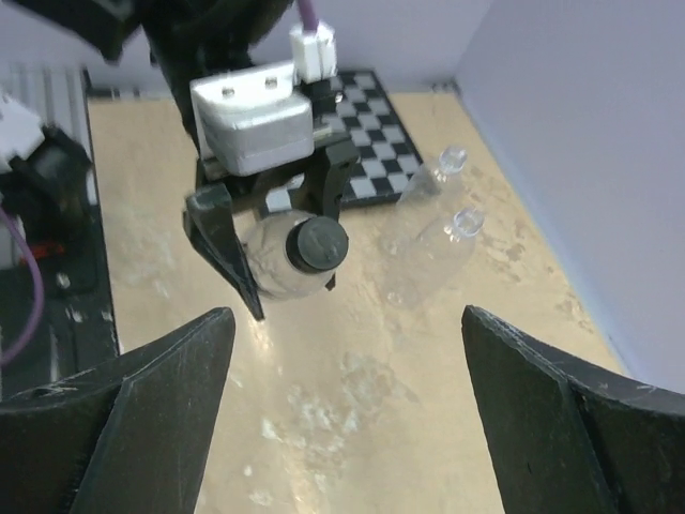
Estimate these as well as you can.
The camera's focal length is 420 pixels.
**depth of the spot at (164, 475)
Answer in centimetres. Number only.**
9

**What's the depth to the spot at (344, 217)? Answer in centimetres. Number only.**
67

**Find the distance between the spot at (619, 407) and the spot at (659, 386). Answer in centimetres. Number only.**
76

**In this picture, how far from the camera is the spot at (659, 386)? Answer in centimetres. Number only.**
66

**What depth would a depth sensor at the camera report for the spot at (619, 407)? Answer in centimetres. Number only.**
6

